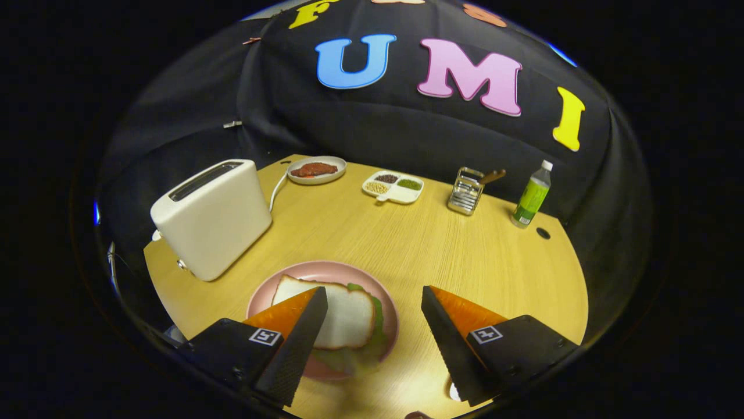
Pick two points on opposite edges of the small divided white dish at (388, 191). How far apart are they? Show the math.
True size ≈ 16.8 cm
Edge pixels: (362, 183), (423, 190)
Size in the image = √((423 − 362)² + (190 − 183)²) = 61 px
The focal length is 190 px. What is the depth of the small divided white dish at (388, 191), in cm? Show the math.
Depth = focal length × true size / size in the image = 190 × 16.8 / 61 = 52.3 cm
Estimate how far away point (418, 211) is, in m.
0.440
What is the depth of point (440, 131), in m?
0.536
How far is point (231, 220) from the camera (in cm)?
24.3
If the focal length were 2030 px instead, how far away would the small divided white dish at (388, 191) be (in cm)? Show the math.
Depth = focal length × true size / size in the image = 2030 × 16.8 / 61 = 559.1 cm
